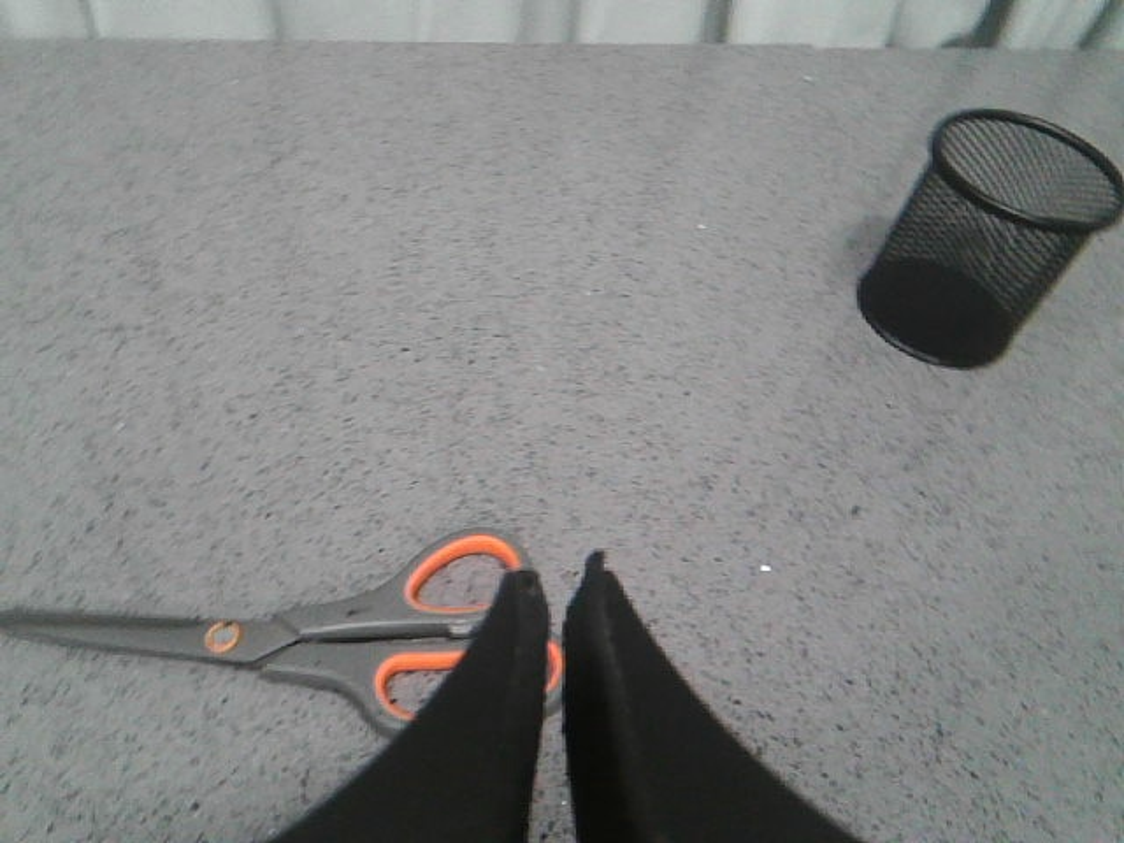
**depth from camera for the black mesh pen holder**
about 422 millimeters

